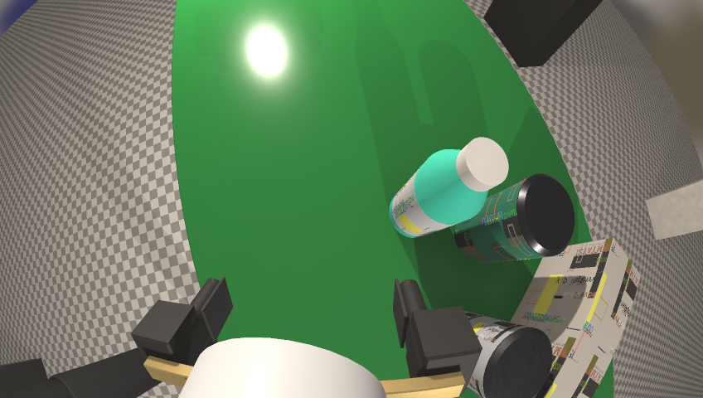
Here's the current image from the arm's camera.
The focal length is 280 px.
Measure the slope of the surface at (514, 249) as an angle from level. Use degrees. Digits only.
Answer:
90
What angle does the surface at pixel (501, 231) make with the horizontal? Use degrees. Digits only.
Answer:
90
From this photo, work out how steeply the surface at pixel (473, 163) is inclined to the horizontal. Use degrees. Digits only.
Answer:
0
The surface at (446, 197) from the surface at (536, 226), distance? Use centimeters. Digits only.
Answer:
7.7
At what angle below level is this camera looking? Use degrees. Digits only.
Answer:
75
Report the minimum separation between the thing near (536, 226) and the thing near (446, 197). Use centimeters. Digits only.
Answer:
2.1
